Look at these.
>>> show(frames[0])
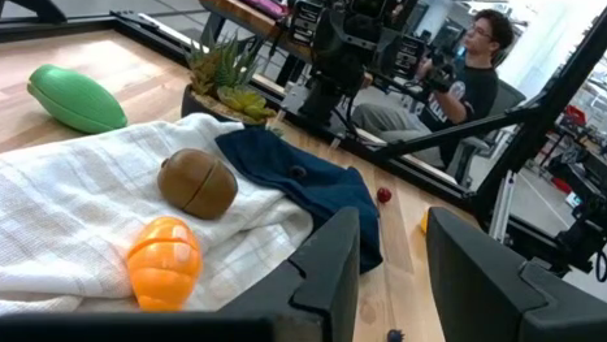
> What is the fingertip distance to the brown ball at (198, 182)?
About 0.285 m.
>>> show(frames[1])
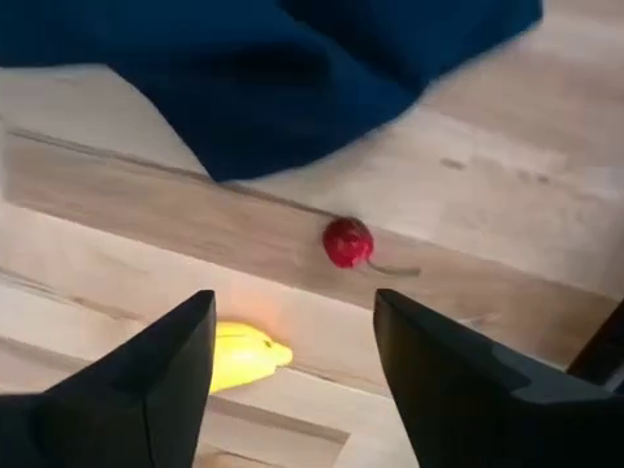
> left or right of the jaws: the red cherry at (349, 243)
Right.
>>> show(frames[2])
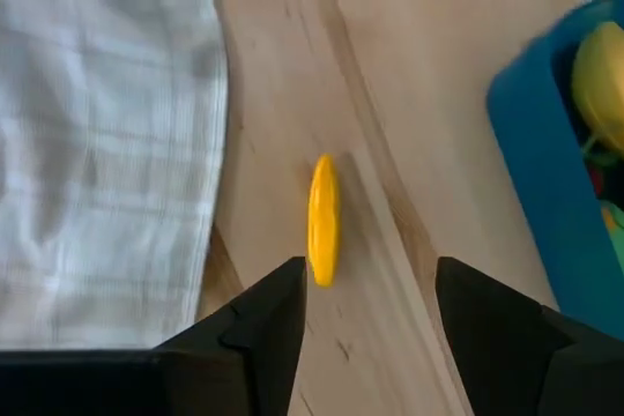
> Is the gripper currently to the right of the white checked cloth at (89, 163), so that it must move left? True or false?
True.
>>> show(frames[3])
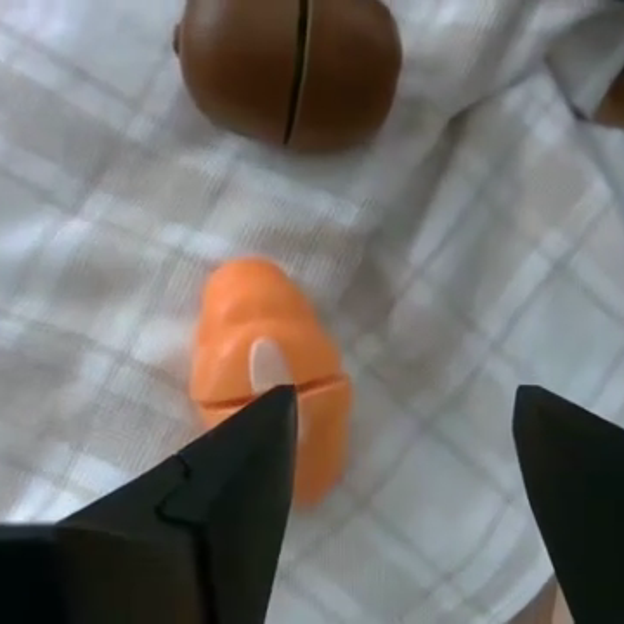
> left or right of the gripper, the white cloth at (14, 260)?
Left.
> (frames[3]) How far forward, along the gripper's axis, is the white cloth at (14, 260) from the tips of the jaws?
About 0.066 m.
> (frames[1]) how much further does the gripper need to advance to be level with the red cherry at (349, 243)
About 0.077 m.
